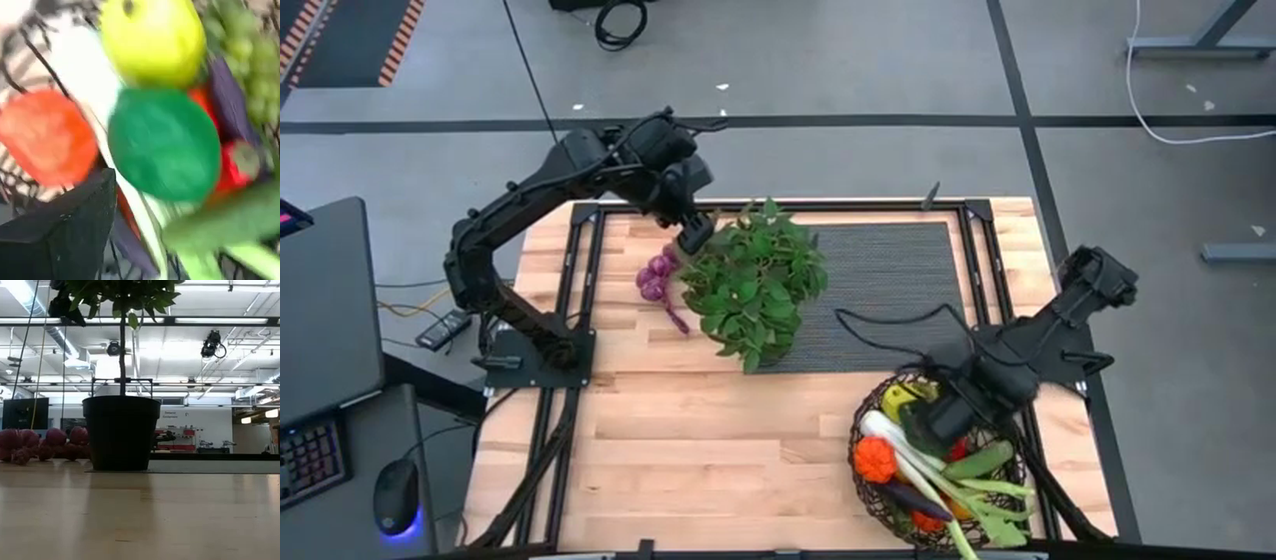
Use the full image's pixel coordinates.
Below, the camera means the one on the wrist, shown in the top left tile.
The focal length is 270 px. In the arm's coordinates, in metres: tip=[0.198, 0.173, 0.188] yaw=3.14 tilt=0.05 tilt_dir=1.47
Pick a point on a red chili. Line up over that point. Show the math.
Red chili: pixel (234, 169)
Spot straight below the gripper: (197, 133)
Offset right in the picture ≈ 0.029 m
Offset up in the picture ≈ -0.039 m
Picture right, in the arm's axes = (cos(yaw), sin(yaw)) = (cos(3.14), sin(3.14)) = (-1.000, 0.002)
Picture up, in the arm's axes = (-sin(yaw), cos(yaw)) = (-0.002, -1.000)
Move = offset right × picture right + offset up × picture up = 0.029 × (-1.000, 0.002) + (-0.039) × (-0.002, -1.000) = (-0.029, 0.039) m
Target = tip + move = (0.198, 0.173) + (-0.029, 0.039) = (0.169, 0.212) m
Length of the move = √((-0.029)² + 0.039²) = 0.049 m
Lined up already (within 0.02 m)? 0.049 ≥ 0.02, so no
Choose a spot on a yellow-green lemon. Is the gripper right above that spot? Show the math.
Yellow-green lemon: pixel (151, 31)
Spot straight below the gripper: (197, 133)
Offset right in the picture ≈ -0.026 m
Offset up in the picture ≈ 0.054 m
Picture right, in the arm's axes = (cos(yaw), sin(yaw)) = (cos(3.14), sin(3.14)) = (-1.000, 0.002)
Picture up, in the arm's axes = (-sin(yaw), cos(yaw)) = (-0.002, -1.000)
Move = offset right × picture right + offset up × picture up = -0.026 × (-1.000, 0.002) + 0.054 × (-0.002, -1.000) = (0.026, -0.054) m
Target = tip + move = (0.198, 0.173) + (0.026, -0.054) = (0.224, 0.119) m
Length of the move = √(0.026² + (-0.054)²) = 0.060 m
Lined up (within 0.02 m)? 0.060 ≥ 0.02, so no
